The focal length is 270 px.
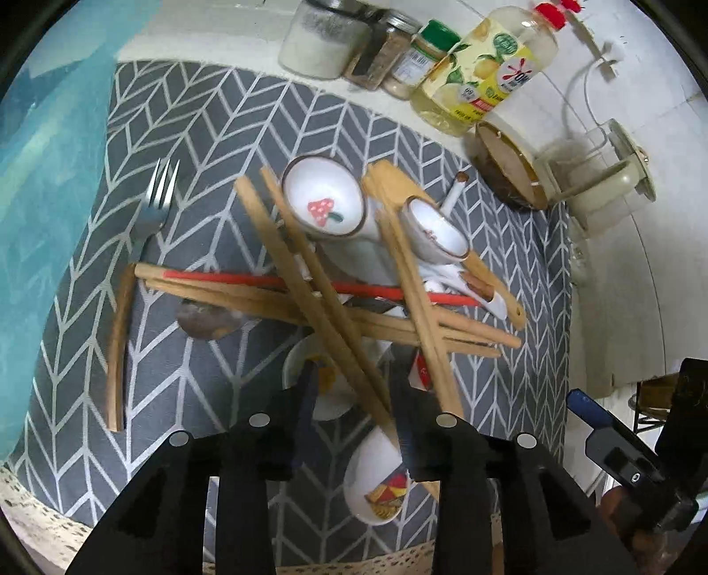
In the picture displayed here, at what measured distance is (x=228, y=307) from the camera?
12.4 centimetres

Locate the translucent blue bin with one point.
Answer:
(49,186)

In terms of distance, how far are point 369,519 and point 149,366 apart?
0.134 metres

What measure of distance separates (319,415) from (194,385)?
6.7 centimetres

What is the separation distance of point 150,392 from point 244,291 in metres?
0.072

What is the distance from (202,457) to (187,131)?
195 millimetres

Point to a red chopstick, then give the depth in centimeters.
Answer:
[248, 280], 12.8 centimeters

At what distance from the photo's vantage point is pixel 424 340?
152 millimetres

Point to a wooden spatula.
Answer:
(401, 193)

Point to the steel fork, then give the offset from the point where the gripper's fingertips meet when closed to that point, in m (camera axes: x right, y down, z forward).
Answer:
(155, 208), offset (-0.113, -0.087, -0.011)

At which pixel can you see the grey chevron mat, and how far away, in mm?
[248, 133], 158 mm

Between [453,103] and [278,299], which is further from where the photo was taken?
[453,103]

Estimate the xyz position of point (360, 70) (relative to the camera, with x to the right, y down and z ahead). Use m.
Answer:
(0.006, -0.216, 0.191)

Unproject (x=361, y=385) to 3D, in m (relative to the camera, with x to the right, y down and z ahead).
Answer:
(0.004, 0.041, 0.127)

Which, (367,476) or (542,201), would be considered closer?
(367,476)

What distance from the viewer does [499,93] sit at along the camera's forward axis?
205 millimetres

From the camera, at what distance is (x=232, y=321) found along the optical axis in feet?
0.421

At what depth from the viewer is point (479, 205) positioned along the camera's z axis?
257 mm

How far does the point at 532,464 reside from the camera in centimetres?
5.3

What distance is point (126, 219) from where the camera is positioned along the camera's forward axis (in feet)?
0.360

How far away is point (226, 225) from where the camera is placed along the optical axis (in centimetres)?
13.8

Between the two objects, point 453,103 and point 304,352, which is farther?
point 453,103
